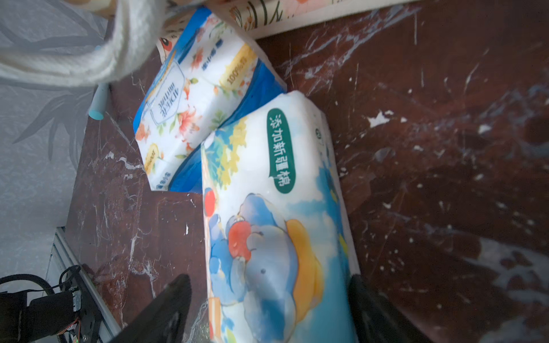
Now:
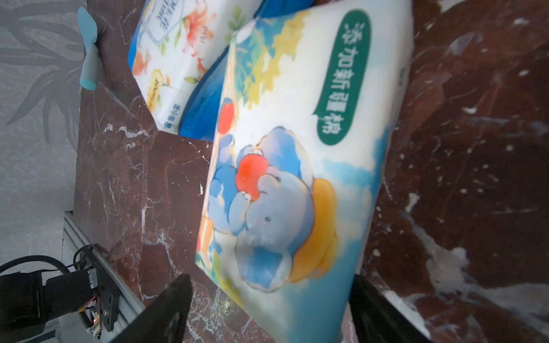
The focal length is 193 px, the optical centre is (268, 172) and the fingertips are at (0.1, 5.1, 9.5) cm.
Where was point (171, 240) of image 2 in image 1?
[156, 272]
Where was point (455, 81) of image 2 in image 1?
[378, 181]
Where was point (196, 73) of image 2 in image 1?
[185, 152]
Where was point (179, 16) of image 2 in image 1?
[175, 111]
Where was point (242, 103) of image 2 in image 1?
[219, 187]
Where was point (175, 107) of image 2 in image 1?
[167, 174]
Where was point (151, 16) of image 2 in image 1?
[154, 100]
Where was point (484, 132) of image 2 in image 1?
[395, 224]
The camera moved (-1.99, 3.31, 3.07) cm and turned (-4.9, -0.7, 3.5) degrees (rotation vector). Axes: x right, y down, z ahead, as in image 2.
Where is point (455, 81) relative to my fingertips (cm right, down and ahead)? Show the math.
In image 1: (378, 181)
Lens distortion: small, but non-square pixels can throw off triangulation
Depth ≈ 9.8 cm
Right of the camera ≈ 9.5 cm
Down from the camera ≈ -4.3 cm
Offset = (right, down, depth) - fingertips = (9.5, -4.3, 9.8) - (0.1, 5.1, 9.5) = (9.4, -9.4, 0.3) cm
Between the fingers? no
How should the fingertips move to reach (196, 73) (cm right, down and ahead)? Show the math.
In image 1: (185, 152)
Lens distortion: small
Corrected for the turn = (185, 152) rotated by (4.9, 0.7, -3.5) degrees = (185, 140)
Disparity in y = 140 - 73 = 67 px
Pixels from centre = 140 - 172 = -32 px
Depth = (focal length * move down - pixels from centre * move ahead) / disparity = (193 * 3.31 - (-32) * 3.07) / 67 = (638.83 - (-98.24)) / 67 = 737.07 / 67 = 11.0 cm
Right of the camera ≈ -4.1 cm
Down from the camera ≈ -5.3 cm
Offset = (right, down, depth) - fingertips = (-4.1, -5.3, 11.0) - (0.1, 5.1, 9.5) = (-4.2, -10.4, 1.5) cm
Between the fingers? no
